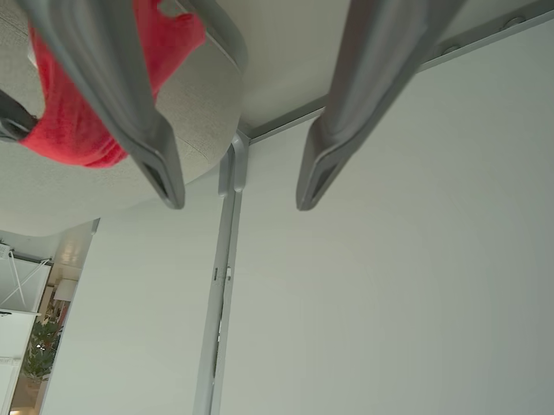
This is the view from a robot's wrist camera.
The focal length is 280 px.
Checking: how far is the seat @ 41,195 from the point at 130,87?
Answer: 74.2 cm
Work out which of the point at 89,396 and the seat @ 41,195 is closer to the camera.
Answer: the seat @ 41,195
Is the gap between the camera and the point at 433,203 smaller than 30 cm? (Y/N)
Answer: N
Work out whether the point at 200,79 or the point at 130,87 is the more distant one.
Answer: the point at 200,79
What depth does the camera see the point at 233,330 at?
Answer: 65.8 cm
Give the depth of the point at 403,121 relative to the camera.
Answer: 60.7 cm
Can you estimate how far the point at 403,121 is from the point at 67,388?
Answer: 144.9 cm
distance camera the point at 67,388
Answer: 97.7 cm
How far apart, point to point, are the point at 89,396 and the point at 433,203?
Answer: 120.1 cm
